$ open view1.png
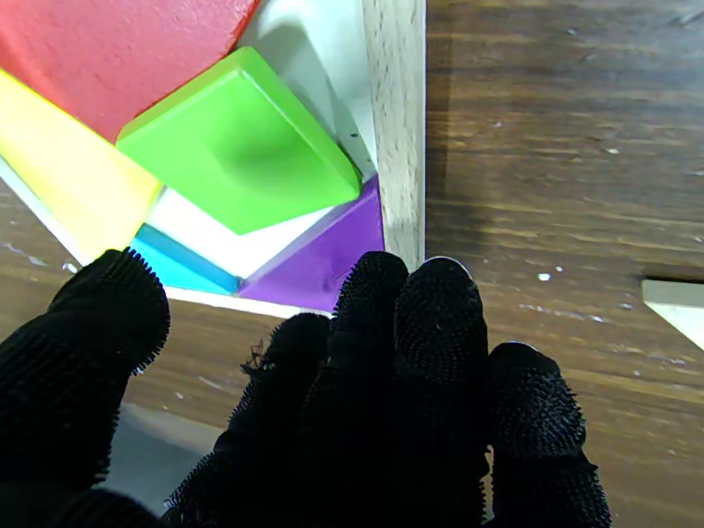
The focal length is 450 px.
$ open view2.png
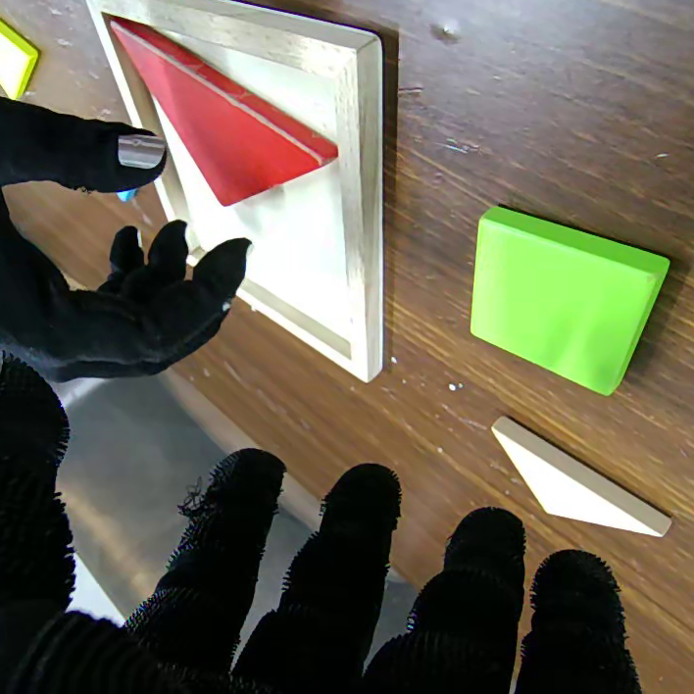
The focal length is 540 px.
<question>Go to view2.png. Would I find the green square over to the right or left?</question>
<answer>right</answer>
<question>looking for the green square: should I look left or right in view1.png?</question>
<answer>left</answer>
